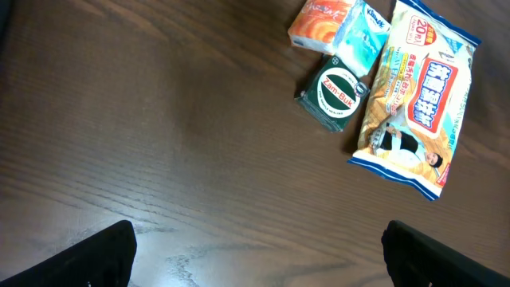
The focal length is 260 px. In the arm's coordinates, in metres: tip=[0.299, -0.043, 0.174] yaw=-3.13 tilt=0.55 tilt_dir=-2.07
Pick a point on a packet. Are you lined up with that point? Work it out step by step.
Packet: at (408, 142)
Spot straight below the gripper: (204, 179)
Gap right in the image: about 0.219 m
Gap up in the image: about 0.042 m
Image right, in the arm's axes = (cos(yaw), sin(yaw)) = (cos(-3.13), sin(-3.13)) = (-1.000, -0.012)
Image up, in the arm's axes = (-sin(yaw), cos(yaw)) = (0.012, -1.000)
Move = gap right * image right + gap up * image up = 0.219 * (-1.000, -0.012) + 0.042 * (0.012, -1.000) = (-0.218, -0.045) m
Goal = tip + move = (0.299, -0.043) + (-0.218, -0.045) = (0.081, -0.088) m
Length of the move = sqrt((-0.218)^2 + (-0.045)^2) = 0.223 m
Lined up (within 0.02 m)? 0.223 >= 0.02, so no
